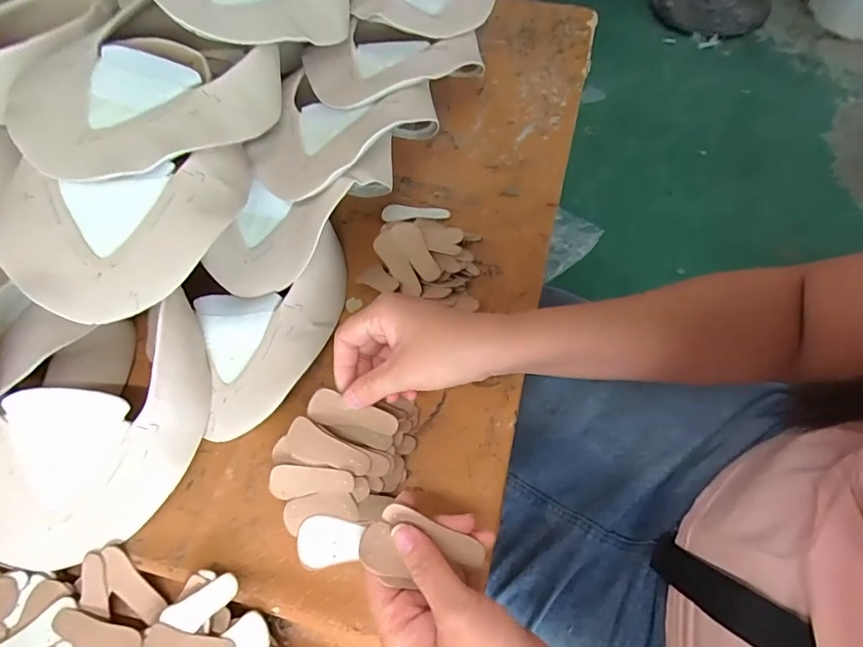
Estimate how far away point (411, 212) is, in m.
0.427
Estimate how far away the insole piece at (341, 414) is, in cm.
31.8
